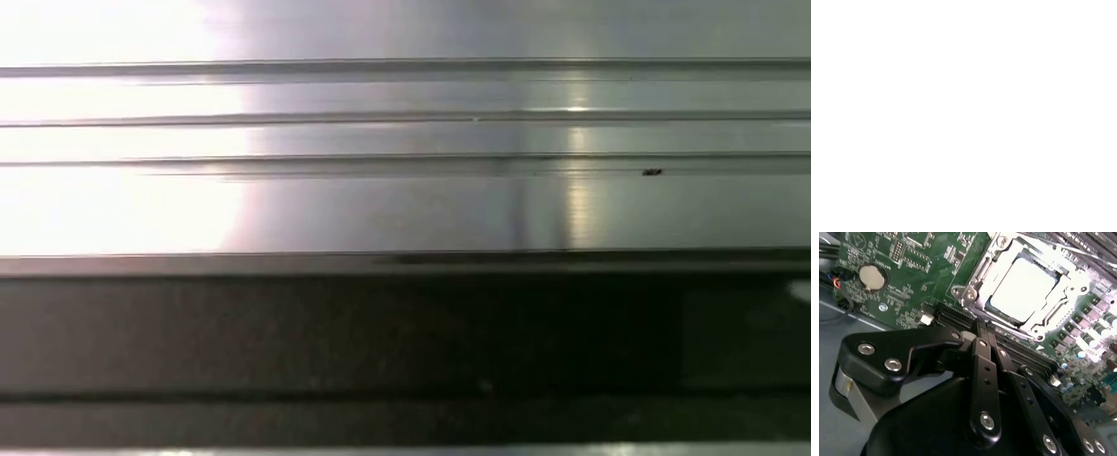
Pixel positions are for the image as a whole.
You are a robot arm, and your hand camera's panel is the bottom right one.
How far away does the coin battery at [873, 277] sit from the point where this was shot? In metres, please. approximately 0.149 metres
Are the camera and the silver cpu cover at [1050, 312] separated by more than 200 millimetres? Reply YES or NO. NO
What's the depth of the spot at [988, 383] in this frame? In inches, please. approximately 3.3 inches
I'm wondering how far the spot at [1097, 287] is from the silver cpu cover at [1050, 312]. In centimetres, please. approximately 4.2 centimetres
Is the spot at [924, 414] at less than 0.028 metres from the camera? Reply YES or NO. NO
